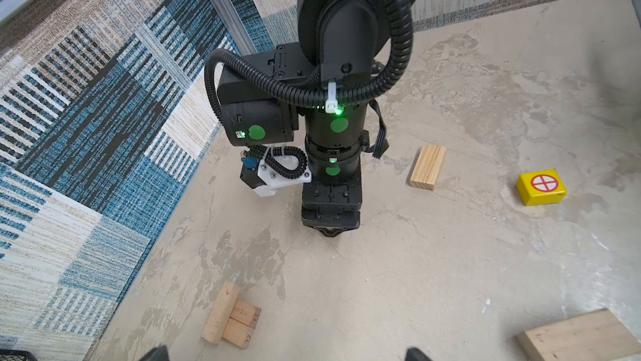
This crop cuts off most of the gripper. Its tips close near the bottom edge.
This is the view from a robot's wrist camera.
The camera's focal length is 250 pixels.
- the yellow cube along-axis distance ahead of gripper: 17.0 cm.
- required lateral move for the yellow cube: Right.
